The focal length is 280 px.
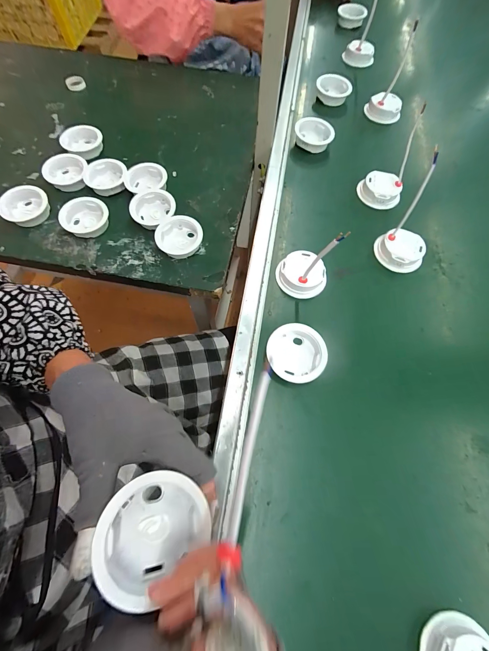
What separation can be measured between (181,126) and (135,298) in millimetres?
798

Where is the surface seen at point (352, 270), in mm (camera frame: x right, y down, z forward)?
(168, -86, 426)

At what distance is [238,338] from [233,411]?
91 millimetres

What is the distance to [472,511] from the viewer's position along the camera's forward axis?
29.8 cm

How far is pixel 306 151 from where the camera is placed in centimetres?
53.5

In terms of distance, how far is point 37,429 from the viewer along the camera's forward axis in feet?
1.019

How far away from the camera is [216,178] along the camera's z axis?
1.743ft

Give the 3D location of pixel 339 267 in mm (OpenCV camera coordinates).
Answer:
(148, -90, 427)

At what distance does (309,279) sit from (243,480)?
0.261 meters

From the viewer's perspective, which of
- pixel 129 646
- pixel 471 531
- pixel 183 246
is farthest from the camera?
pixel 183 246

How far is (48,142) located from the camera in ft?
1.843

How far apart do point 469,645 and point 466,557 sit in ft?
0.214

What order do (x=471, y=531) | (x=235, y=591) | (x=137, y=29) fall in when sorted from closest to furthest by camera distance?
(x=235, y=591) → (x=471, y=531) → (x=137, y=29)

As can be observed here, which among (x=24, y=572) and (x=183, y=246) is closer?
(x=24, y=572)

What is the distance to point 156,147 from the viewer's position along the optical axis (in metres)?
0.567

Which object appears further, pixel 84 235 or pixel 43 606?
pixel 84 235

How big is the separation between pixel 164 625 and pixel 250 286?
328 millimetres

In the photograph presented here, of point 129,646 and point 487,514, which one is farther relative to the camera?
point 487,514

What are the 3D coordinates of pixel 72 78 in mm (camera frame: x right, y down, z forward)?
(-393, -564, 628)

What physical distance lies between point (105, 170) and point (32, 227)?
0.537 feet

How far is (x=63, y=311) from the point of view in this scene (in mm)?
289

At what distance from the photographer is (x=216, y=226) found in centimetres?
48.0

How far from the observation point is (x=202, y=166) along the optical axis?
54.0 centimetres
